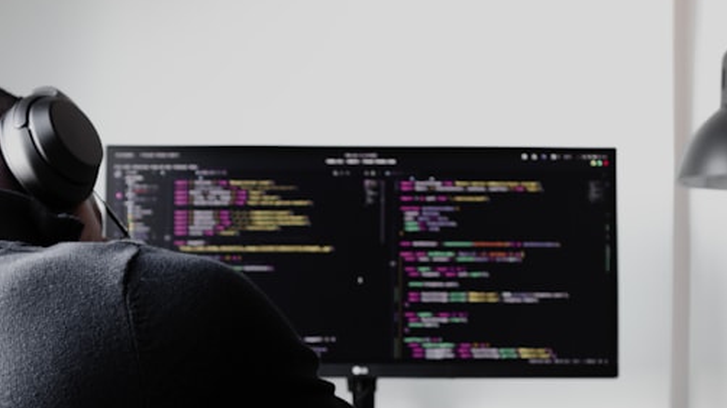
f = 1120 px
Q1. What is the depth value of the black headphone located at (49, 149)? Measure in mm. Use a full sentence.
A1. The camera sees the black headphone located at (49, 149) at a depth of 925 mm.

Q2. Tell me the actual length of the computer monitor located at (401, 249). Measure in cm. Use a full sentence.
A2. Judging from the image, the computer monitor located at (401, 249) is about 69.9 cm long.

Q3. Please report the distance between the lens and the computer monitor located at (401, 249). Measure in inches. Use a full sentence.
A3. Looking through the camera, the computer monitor located at (401, 249) is about 59.6 in away.

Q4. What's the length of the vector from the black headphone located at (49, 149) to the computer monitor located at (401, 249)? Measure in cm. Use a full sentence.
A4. Going straight from the black headphone located at (49, 149) to the computer monitor located at (401, 249) covers 66.4 cm.

